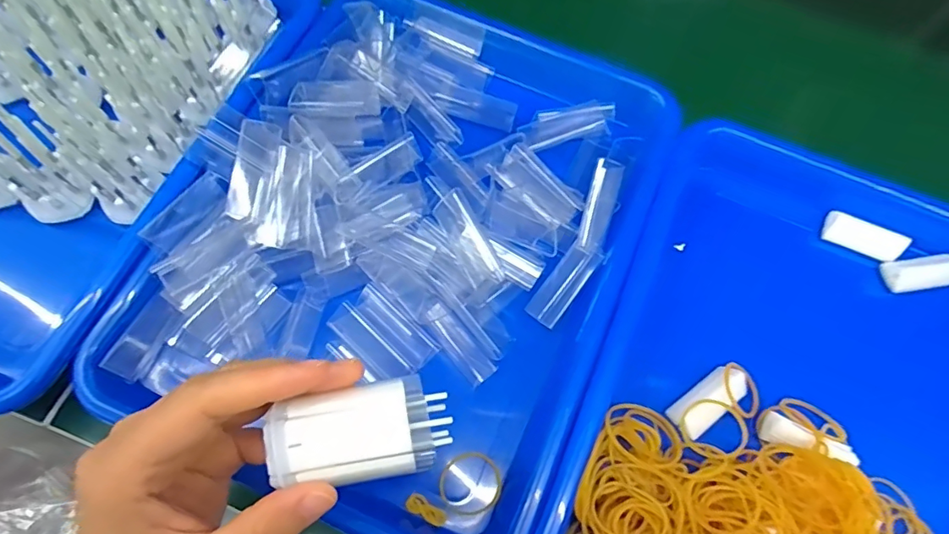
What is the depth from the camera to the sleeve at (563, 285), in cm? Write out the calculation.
Edges: (588, 248), (536, 320)
True size across the view ≈ 5.3 cm
Apparent size = sqrt((588 - 536)^2 + (320 - 248)^2) = 89 px
Focal length ≈ 510 px
Depth = focal length * true size / apparent size = 510 * 5.3 / 89 = 30.4 cm
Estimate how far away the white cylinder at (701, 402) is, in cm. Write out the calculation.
Edges: (678, 427), (744, 371)
True size across the view ≈ 4.8 cm
Apparent size = sqrt((744 - 678)^2 + (427 - 371)^2) = 87 px
Depth = focal length * true size / apparent size = 510 * 4.8 / 87 = 28.1 cm
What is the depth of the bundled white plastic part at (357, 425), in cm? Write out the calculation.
Edges: (265, 454), (452, 419)
True size across the view ≈ 7.4 cm
Apparent size = sqrt((452 - 265)^2 + (454 - 419)^2) = 190 px
Depth = focal length * true size / apparent size = 510 * 7.4 / 190 = 19.9 cm
